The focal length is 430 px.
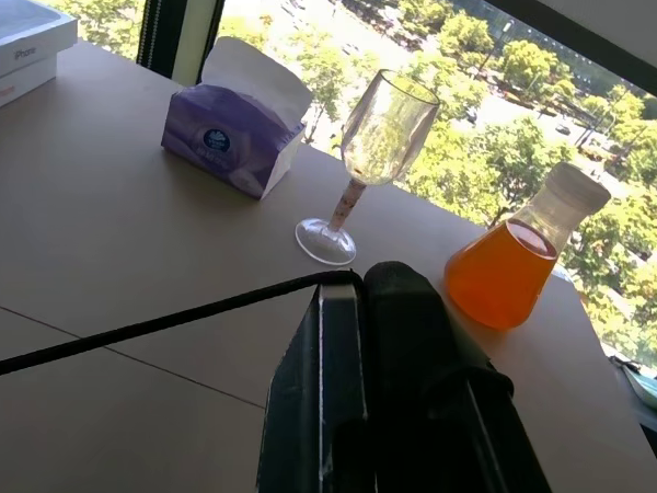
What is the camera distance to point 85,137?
15.79 inches

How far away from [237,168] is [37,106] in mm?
197

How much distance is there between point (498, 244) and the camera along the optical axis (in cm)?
43.0

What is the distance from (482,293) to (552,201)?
111mm

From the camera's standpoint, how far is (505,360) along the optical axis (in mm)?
430

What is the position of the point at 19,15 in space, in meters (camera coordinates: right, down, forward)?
(-0.291, -0.217, 0.396)

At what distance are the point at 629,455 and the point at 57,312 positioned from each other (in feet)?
1.625

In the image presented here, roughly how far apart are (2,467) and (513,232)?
1.381ft

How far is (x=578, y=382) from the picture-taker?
0.455 meters

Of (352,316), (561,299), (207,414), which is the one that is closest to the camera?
(352,316)

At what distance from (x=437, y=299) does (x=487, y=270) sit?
1.275 feet

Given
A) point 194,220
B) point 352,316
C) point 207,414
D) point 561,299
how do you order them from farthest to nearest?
point 561,299 > point 194,220 > point 207,414 > point 352,316

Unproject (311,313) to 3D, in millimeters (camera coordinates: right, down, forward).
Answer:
(-3, 12, 76)

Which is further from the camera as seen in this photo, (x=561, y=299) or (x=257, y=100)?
(x=561, y=299)

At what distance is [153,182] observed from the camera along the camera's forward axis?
39.5cm

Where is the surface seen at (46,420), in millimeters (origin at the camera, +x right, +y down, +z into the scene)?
(-145, 90, 219)

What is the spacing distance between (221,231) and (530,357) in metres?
0.338

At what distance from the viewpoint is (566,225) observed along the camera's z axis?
41.1 cm

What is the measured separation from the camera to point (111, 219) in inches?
13.37

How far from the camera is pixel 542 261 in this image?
1.399ft

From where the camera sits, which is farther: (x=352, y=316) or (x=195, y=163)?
(x=195, y=163)

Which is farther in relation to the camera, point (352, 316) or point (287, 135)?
point (287, 135)

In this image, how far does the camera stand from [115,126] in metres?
0.433
